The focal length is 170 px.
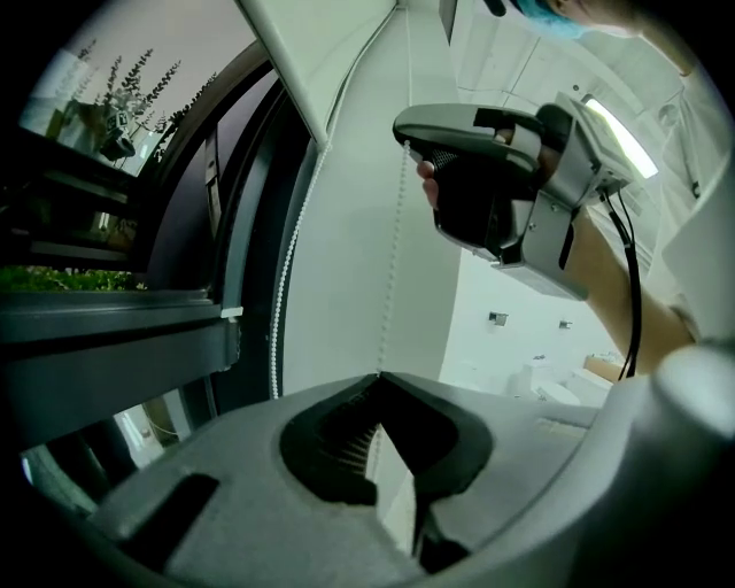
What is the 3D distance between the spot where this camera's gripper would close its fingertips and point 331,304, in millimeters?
143

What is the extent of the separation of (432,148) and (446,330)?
200 millimetres

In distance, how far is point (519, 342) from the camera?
4.989ft

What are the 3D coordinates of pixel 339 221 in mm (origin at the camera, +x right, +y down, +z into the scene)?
(-43, -99, 225)

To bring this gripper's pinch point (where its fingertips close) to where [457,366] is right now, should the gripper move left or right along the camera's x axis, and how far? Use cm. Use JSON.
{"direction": "right", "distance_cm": 90.1}

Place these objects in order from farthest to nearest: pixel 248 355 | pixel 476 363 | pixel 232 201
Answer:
pixel 476 363
pixel 248 355
pixel 232 201

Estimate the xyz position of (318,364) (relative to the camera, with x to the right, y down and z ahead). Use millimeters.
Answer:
(-77, 106, 240)

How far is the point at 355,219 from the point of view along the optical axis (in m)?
0.224

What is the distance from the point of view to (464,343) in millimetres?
1617

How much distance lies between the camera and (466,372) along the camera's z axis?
1.604m

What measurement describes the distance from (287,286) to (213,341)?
0.122m

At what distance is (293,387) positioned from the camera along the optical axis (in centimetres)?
24.4

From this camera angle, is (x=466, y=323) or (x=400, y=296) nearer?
(x=400, y=296)

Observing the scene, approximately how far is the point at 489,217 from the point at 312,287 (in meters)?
0.217

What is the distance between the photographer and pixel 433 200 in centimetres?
13.3

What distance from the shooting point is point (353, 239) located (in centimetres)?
22.5

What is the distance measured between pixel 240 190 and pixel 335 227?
130mm

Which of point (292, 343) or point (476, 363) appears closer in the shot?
point (292, 343)

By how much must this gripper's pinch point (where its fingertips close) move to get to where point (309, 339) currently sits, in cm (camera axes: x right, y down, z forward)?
(-9.6, 1.4, 12.9)

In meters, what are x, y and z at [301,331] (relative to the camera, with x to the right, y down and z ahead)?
(-0.100, 0.056, 0.238)

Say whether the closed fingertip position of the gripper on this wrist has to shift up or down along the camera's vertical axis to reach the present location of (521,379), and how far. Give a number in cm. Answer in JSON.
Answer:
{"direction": "down", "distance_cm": 94.7}

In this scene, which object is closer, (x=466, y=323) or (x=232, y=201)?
(x=232, y=201)

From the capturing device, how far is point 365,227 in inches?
8.77

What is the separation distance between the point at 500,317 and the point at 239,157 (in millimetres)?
2073

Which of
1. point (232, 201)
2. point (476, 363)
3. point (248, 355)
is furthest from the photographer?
point (476, 363)

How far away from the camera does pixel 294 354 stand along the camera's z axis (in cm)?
24.1

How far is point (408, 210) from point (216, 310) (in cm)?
26.2
